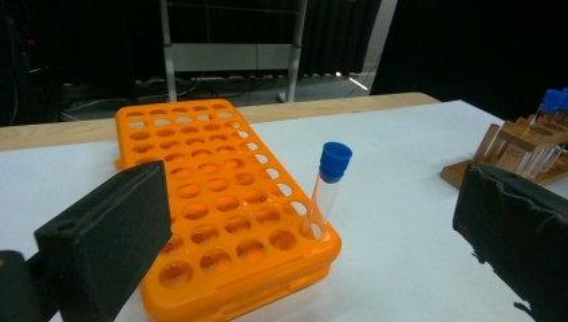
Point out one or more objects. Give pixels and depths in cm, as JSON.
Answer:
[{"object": "orange rack", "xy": [221, 208], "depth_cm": 21.5}]

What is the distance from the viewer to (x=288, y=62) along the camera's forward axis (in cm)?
183.8

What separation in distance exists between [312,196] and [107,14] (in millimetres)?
1544

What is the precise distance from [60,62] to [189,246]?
197.8cm

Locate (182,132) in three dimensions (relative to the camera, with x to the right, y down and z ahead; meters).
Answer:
(-0.101, -0.030, 0.292)

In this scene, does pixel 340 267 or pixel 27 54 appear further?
pixel 27 54

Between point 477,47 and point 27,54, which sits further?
point 27,54

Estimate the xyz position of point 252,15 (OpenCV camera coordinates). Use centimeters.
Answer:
(-20.9, -96.9, 192.1)

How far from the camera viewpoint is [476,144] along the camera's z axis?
0.45 m

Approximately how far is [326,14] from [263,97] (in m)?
0.82

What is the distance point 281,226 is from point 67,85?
2.07 metres

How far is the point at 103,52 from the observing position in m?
1.44

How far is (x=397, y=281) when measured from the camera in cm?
23.1

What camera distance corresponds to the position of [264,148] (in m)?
0.28

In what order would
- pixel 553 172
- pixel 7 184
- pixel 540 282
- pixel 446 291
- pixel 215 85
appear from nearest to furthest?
pixel 540 282 < pixel 446 291 < pixel 7 184 < pixel 553 172 < pixel 215 85

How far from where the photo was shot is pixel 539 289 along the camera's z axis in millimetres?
63

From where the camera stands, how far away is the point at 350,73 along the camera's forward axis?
2.65 meters

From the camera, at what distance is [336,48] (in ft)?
7.93
